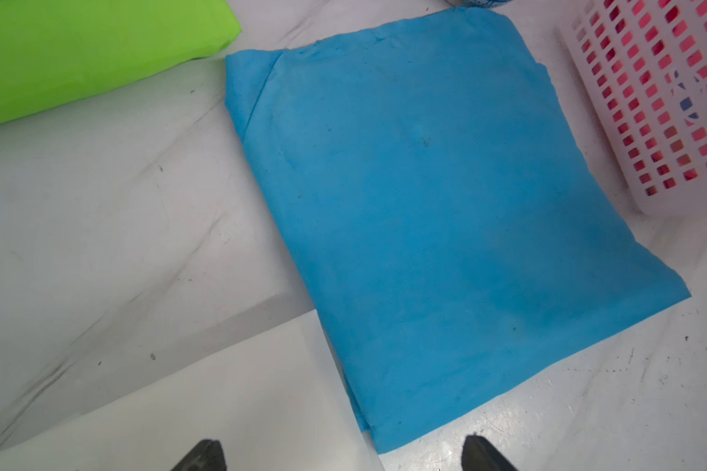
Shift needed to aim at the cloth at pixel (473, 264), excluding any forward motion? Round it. 9 cm right, 1 cm up.
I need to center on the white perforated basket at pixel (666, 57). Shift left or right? Right.
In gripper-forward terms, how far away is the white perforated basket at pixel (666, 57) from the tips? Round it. 18 cm.
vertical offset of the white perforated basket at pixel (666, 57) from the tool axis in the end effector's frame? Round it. 12 cm up.
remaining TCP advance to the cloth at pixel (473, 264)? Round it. 11 cm.
